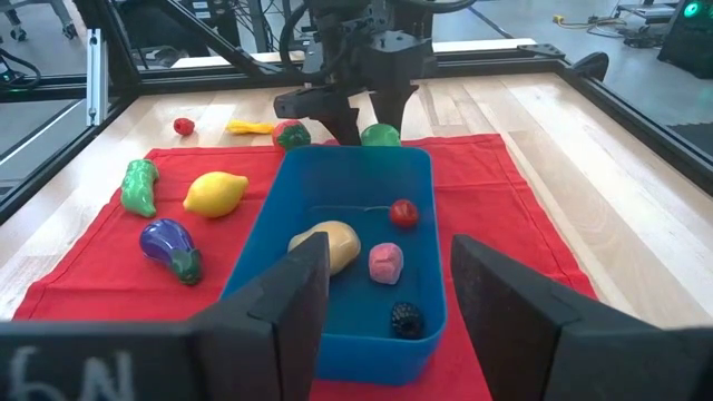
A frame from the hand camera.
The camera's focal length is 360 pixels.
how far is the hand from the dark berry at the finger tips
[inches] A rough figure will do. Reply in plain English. Roughly 6 inches.
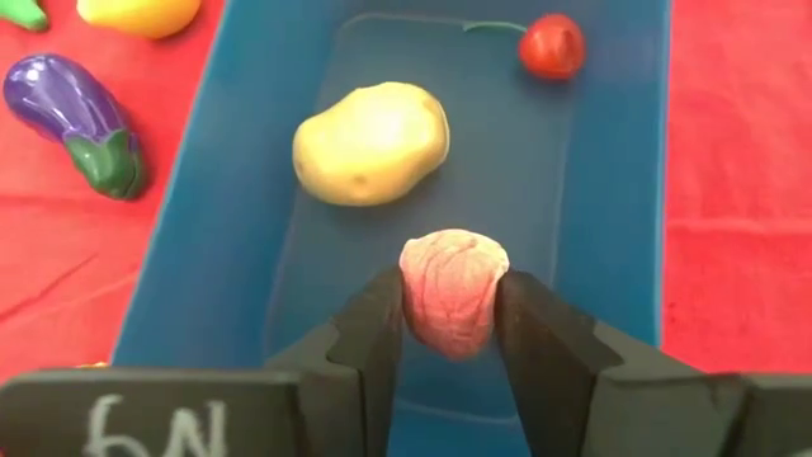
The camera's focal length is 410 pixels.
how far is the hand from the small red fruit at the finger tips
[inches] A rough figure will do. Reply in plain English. Roughly 5 inches.
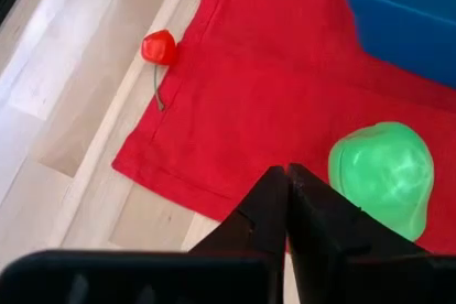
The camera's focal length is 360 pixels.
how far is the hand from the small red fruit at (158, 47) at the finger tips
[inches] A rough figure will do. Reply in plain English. Roughly 6 inches.
